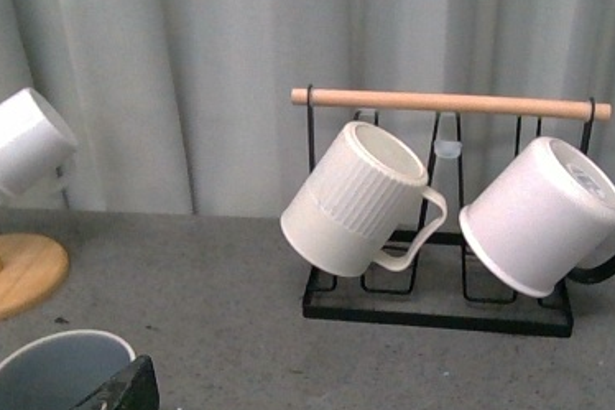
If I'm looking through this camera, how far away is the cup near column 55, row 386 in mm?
390 millimeters.
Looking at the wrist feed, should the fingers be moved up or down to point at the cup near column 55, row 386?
Down.
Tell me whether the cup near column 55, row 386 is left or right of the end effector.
Left.
